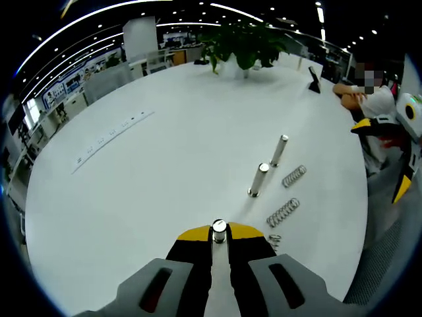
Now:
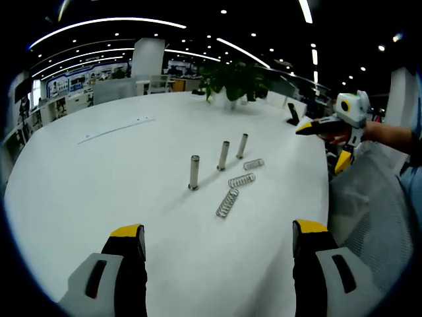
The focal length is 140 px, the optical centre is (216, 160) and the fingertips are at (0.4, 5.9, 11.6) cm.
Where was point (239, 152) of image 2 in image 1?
[274, 158]
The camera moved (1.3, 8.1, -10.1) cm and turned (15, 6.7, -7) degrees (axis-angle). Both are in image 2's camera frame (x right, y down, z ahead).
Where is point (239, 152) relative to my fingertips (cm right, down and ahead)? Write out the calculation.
Match in image 1: (274, 158)
Lens distortion: small
Corrected for the turn = (274, 158) rotated by (-15, -6.7, 7) degrees = (255, 201)
Parallax in y = 201 - 152 = 49 px
Pixels from centre = 201 - 160 = 41 px
Depth = (focal length * move down - pixels from centre * move ahead) / parallax = (140 * 8.1 - 41 * (-10.1)) / 49 = (1134 - (-414.1)) / 49 = 1548.1 / 49 = 31.6 cm
Right of the camera = (x - centre x) * depth / focal length = (239 - 216) * 31.6 / 140 = 5.2 cm
Down from the camera = (y - centre y) * depth / focal length = (152 - 160) * 31.6 / 140 = -1.8 cm
From the fingertips = (right, down, depth) - fingertips = (5.2, -1.8, 31.6) - (0.4, 5.9, 11.6) = (4.8, -7.7, 20.0) cm
Between the fingers? no
